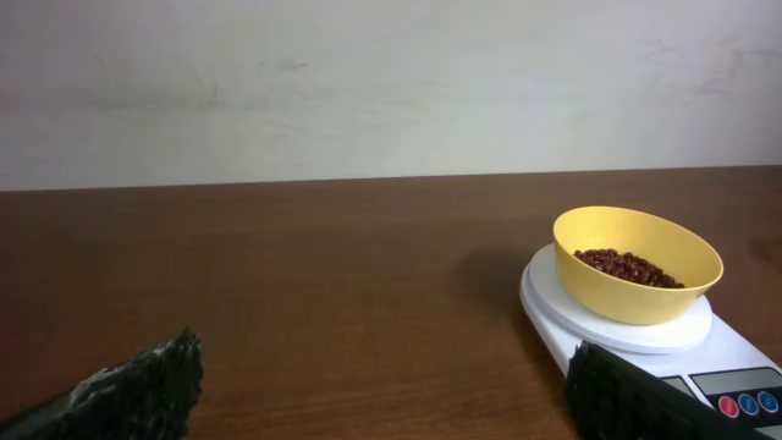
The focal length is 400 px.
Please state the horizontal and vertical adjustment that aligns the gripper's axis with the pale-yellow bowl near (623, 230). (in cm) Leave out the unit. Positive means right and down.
21.4, 9.6
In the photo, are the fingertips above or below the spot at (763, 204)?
Below
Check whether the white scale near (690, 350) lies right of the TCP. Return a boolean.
True
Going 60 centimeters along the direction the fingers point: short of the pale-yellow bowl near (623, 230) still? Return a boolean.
False
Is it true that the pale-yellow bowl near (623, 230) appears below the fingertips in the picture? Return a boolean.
False
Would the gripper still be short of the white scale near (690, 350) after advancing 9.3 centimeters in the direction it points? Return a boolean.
True
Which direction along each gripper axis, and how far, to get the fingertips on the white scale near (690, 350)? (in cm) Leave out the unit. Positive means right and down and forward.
22.7, 14.6, 15.3
